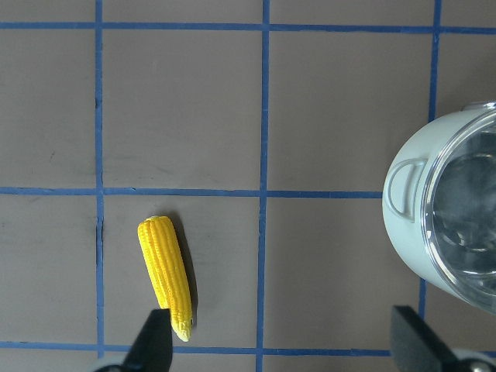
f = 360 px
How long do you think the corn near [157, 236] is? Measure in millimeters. 184 mm
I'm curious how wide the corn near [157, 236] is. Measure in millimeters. 47 mm
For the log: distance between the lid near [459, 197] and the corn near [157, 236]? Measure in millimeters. 413 mm
